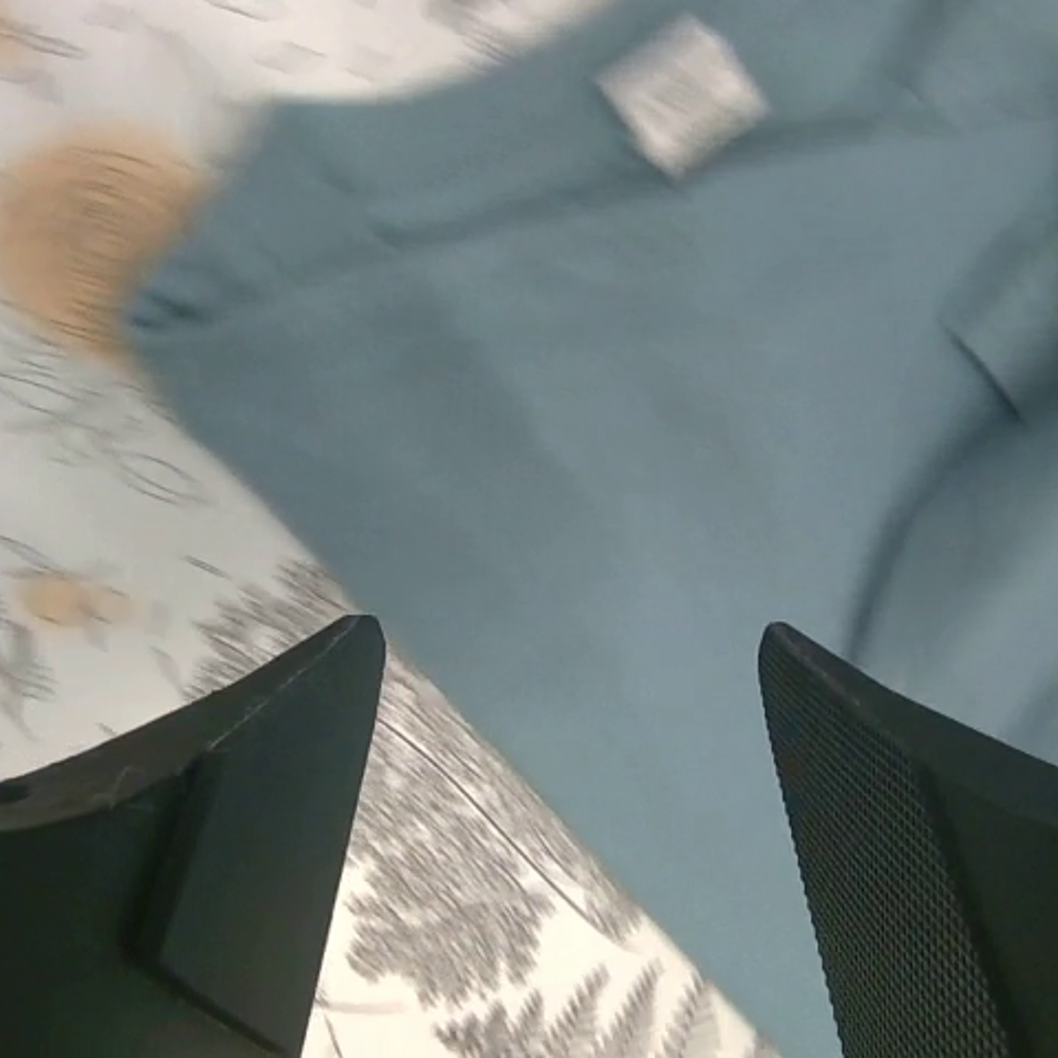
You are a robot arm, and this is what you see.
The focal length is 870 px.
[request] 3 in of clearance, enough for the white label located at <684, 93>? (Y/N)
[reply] Y
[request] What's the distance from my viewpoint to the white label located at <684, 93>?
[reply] 19.5 cm
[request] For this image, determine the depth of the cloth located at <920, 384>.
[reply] 23.2 cm
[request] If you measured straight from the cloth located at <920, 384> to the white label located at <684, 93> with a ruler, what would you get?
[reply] 9.8 cm
